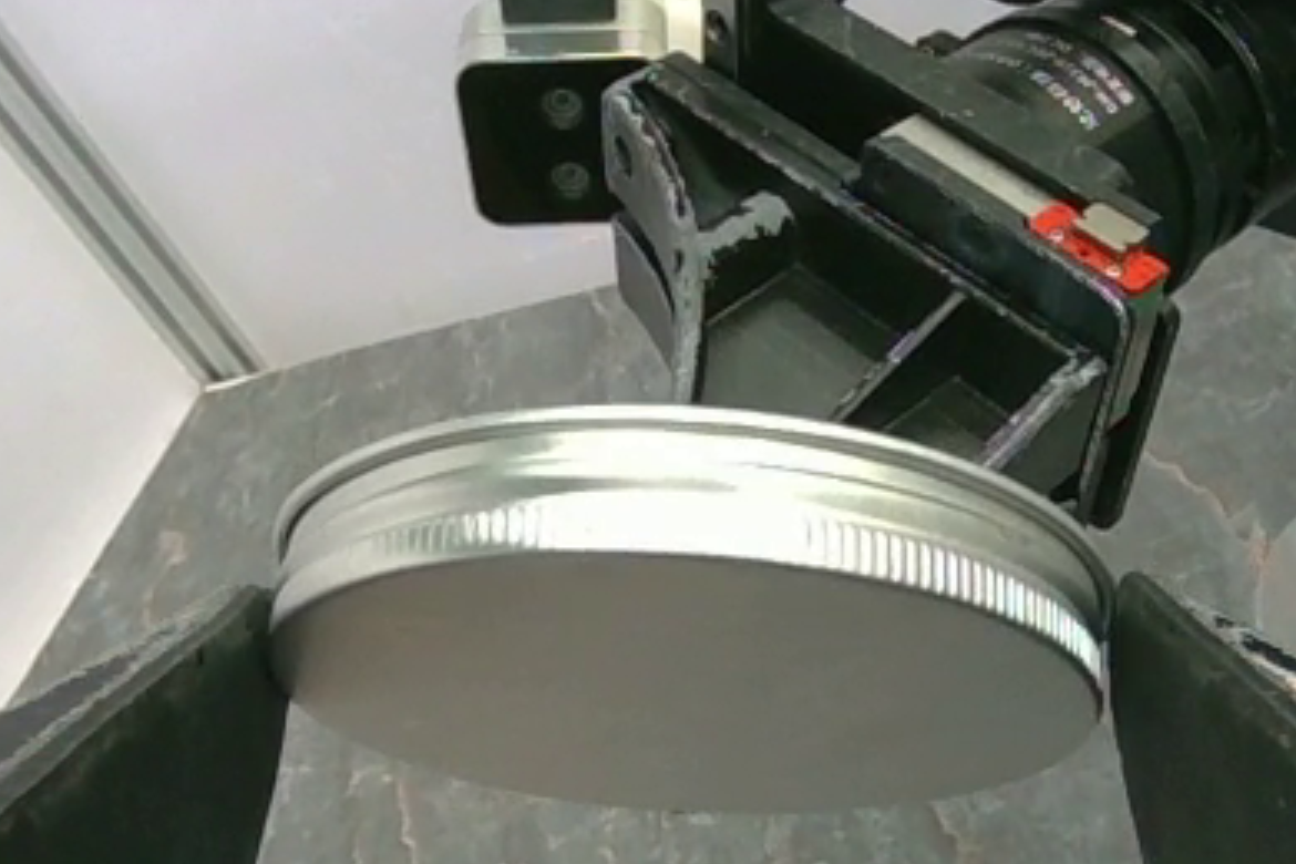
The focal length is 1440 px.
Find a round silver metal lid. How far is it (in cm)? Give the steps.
Pixel: (692, 636)
Edges: (278, 594), (1108, 623)
Size in pixels = sqrt((1108 - 278)^2 + (623 - 594)^2) = 831 px
Actual size ≈ 7.7 cm
Depth = focal length * actual size / size in pixels = 1440 * 7.7 / 831 = 13.3 cm
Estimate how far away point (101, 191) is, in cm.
81.8
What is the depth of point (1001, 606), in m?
0.123
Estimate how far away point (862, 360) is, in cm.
21.9
